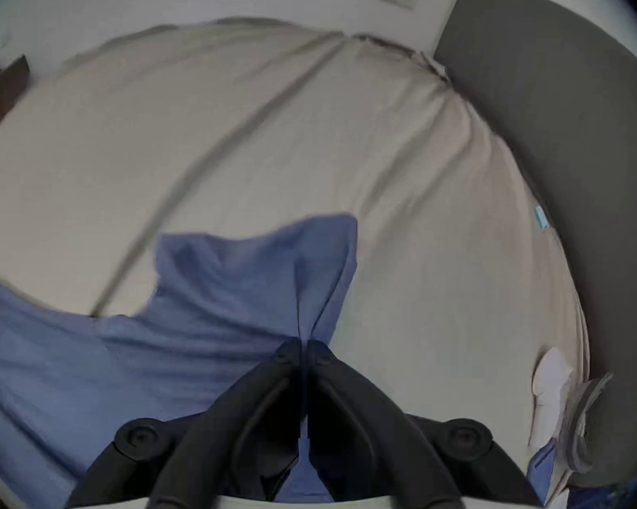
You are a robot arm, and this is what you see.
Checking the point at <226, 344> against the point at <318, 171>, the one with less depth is the point at <226, 344>.
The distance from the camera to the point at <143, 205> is 17.0cm.
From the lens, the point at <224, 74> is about 29.4cm away.
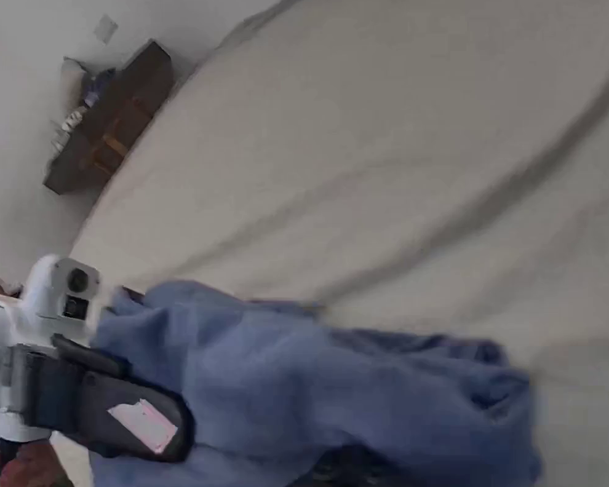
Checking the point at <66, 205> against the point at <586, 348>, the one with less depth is the point at <586, 348>.
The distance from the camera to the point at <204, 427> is 14.0cm.
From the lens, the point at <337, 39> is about 50.3cm away.
